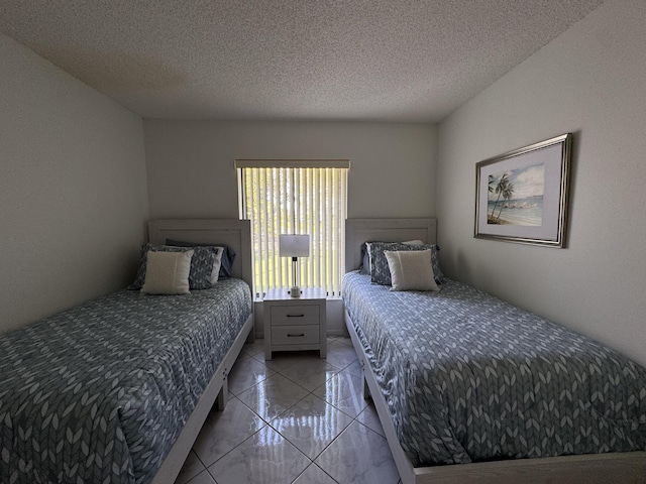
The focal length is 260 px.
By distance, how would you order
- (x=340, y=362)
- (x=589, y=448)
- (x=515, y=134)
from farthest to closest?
1. (x=340, y=362)
2. (x=515, y=134)
3. (x=589, y=448)

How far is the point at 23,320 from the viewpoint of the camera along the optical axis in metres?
1.58

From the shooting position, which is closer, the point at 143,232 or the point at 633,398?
the point at 633,398

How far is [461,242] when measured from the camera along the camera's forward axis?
254 centimetres

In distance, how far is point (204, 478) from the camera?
1.33 meters

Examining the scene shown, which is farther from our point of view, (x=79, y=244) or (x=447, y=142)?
(x=447, y=142)

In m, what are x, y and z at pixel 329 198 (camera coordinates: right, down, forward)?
(0.07, -0.49, 2.92)

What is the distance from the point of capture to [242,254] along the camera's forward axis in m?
2.78

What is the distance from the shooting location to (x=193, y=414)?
1298 mm

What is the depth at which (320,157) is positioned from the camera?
2838 mm

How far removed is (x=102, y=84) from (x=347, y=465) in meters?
3.12

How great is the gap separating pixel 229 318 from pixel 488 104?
8.83ft

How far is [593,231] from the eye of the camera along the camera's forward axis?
1373 millimetres

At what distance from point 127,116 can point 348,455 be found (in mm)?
3298

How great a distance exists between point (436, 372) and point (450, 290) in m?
1.26

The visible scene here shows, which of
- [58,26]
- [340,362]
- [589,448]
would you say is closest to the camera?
[589,448]

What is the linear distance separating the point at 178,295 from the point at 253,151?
1631mm

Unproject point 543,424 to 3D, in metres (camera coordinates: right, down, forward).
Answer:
(0.86, 0.71, 1.01)

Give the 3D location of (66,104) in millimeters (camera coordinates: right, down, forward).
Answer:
(-1837, -986, 1868)

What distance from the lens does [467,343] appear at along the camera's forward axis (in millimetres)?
1216

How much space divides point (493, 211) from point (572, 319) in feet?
3.01

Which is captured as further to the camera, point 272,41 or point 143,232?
point 143,232

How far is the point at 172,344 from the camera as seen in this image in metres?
1.26
